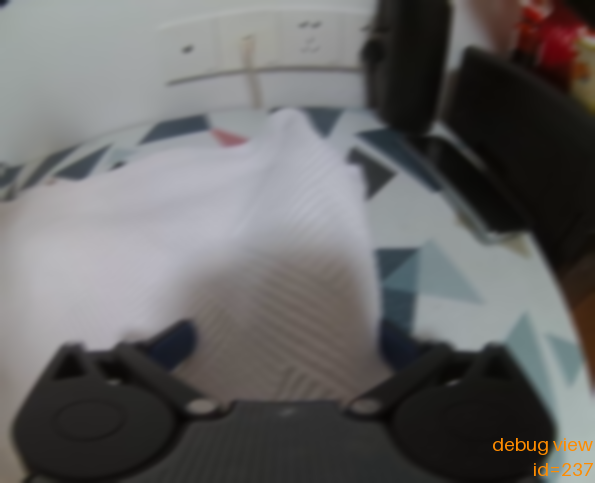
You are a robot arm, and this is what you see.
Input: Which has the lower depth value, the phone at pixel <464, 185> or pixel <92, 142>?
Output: The phone at pixel <464, 185>
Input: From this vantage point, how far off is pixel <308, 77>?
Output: Roughly 34.4 cm
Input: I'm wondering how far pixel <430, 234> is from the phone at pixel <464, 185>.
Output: Roughly 8.0 cm
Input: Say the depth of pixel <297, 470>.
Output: Roughly 3.9 cm
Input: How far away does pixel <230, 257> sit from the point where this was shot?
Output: Roughly 16.3 cm
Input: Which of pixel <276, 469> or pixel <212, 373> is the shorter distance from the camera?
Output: Pixel <276, 469>
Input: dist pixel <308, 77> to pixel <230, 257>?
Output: Roughly 32.3 cm
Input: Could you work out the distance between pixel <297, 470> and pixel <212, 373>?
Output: Roughly 9.2 cm
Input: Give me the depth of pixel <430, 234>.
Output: Roughly 20.3 cm
